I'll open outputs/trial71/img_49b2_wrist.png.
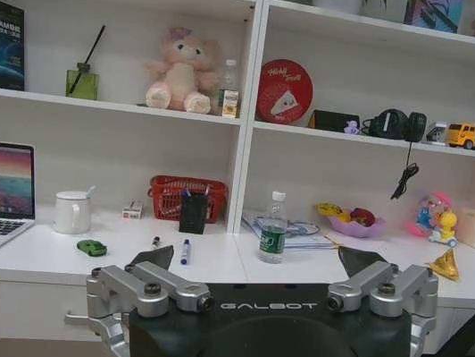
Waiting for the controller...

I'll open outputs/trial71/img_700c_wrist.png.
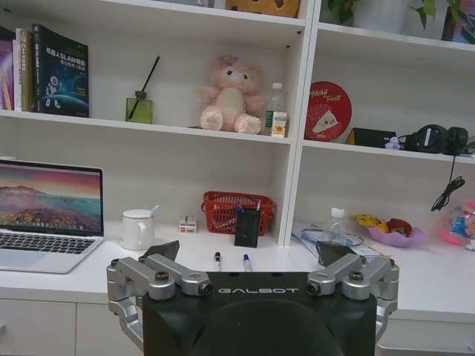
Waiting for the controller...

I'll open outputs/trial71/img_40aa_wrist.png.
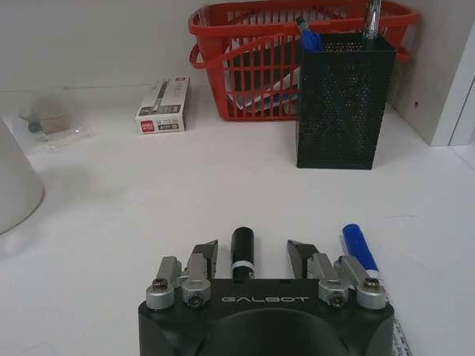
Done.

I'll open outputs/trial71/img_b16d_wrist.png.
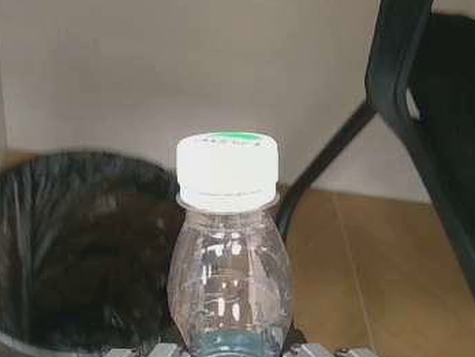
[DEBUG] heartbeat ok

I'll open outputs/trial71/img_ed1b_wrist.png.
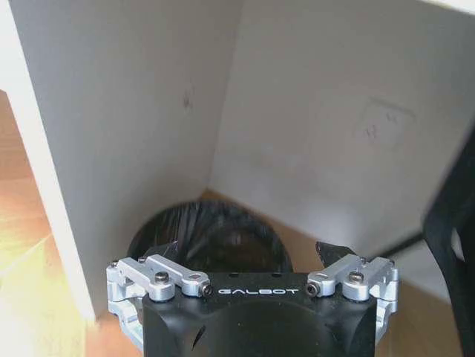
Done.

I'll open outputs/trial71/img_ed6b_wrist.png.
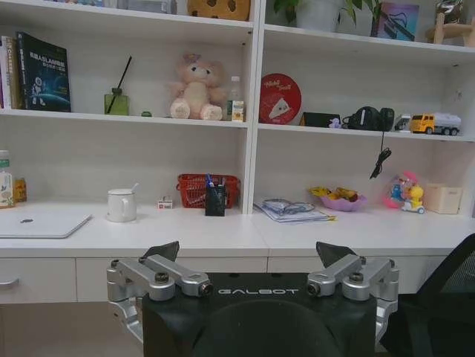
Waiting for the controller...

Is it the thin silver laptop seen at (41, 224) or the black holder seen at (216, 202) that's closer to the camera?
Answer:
the thin silver laptop
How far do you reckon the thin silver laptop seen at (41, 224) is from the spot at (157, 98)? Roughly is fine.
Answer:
~664 mm
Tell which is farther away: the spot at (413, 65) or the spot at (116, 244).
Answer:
the spot at (413, 65)
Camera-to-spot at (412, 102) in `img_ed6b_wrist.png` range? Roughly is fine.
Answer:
~1388 mm
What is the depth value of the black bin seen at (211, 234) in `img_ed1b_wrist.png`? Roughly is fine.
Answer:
~531 mm
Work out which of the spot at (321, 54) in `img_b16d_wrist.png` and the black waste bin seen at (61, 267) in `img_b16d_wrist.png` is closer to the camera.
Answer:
the black waste bin seen at (61, 267) in `img_b16d_wrist.png`
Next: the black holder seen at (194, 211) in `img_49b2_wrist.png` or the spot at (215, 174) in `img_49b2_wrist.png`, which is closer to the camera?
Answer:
the black holder seen at (194, 211) in `img_49b2_wrist.png`
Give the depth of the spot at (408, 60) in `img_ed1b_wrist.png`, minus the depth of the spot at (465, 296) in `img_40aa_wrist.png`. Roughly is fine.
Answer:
333 mm
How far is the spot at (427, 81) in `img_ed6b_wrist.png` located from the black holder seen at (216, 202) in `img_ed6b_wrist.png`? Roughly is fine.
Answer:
~1184 mm
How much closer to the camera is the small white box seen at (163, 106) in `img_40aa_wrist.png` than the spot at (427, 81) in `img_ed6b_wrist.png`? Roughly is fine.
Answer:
980 mm
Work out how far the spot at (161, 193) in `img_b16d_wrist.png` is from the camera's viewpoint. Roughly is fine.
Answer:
~562 mm
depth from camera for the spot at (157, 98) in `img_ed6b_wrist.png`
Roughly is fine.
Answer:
~1236 mm
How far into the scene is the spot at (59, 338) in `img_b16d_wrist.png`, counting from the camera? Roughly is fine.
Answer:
~633 mm
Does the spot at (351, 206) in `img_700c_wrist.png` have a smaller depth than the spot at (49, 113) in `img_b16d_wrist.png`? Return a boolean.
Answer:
false
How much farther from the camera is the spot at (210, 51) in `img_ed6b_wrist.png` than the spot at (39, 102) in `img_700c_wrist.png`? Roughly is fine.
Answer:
353 mm
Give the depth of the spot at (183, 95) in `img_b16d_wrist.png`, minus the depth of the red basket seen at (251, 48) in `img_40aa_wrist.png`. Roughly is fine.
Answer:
537 mm
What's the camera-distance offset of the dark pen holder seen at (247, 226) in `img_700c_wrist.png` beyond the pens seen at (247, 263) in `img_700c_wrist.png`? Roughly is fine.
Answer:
~120 mm
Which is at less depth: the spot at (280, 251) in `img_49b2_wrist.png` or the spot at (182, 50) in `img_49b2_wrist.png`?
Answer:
the spot at (280, 251) in `img_49b2_wrist.png`
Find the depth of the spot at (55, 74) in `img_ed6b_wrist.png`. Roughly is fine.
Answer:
~1110 mm
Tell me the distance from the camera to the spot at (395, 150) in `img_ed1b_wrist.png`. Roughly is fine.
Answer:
~624 mm
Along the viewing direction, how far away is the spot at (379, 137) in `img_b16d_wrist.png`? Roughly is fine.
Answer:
~959 mm
